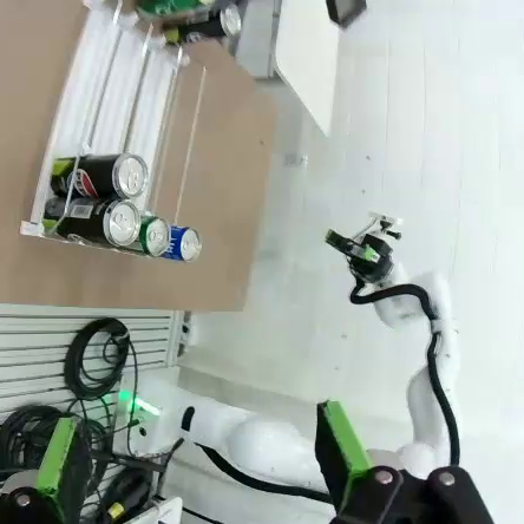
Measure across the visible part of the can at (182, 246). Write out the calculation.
Real size ≈ 5.0 cm
Edge pixels: (178, 260), (189, 228)
Size in pixels = √((189 - 178)² + (260 - 228)²) = 34 px
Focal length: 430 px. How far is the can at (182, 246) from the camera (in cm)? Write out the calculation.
Depth = focal length · real size / size in pixels = 430 · 5.0 / 34 = 63.2 cm
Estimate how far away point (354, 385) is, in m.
1.888
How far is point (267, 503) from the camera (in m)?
2.060
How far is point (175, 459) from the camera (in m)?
2.415
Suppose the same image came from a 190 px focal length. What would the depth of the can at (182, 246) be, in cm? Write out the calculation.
Depth = focal length · real size / size in pixels = 190 · 5.0 / 34 = 27.9 cm
